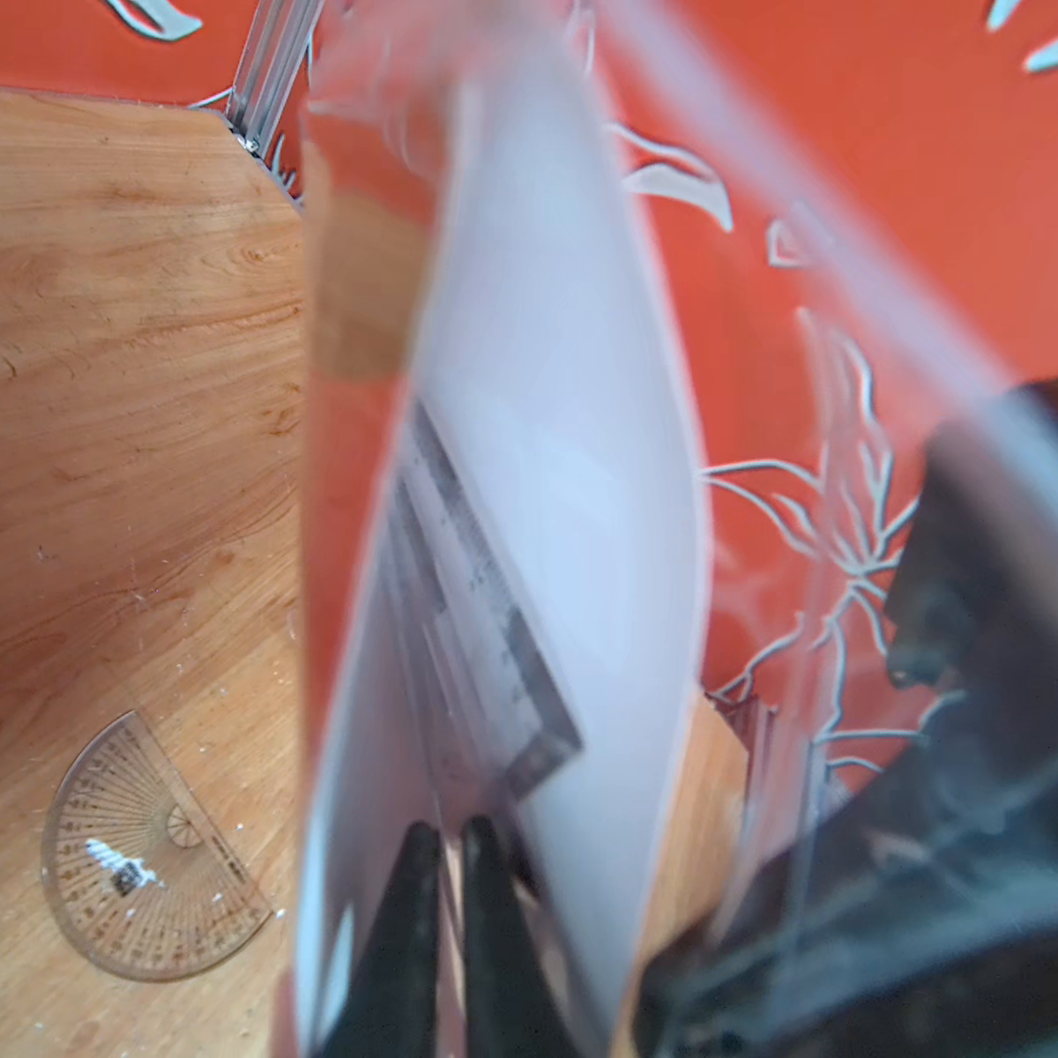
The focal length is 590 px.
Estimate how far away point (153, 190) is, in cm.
43.3
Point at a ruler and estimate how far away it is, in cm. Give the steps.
Location: (158, 901)
Endpoints: (67, 775), (202, 970)
Size in the image = √((202 − 67)² + (970 − 775)²) = 237 px
Actual size ≈ 8.7 cm
Distance from the camera = focal length × actual size / size in the image = 590 × 8.7 / 237 = 21.7 cm
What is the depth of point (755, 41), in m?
0.389
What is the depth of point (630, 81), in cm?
43.2
